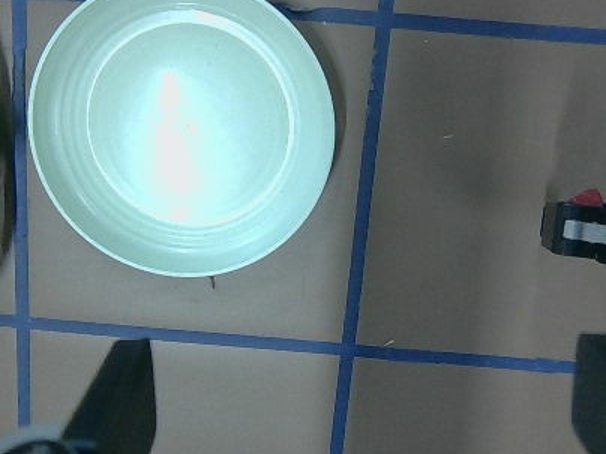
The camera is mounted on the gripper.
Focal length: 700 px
In its own frame, the gripper should go toward the pale mint plate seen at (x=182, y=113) by 104 millimetres to the left and 20 millimetres up.
Depth-wise, along the approach, the pale mint plate lies in front of the fingers by 313 millimetres.
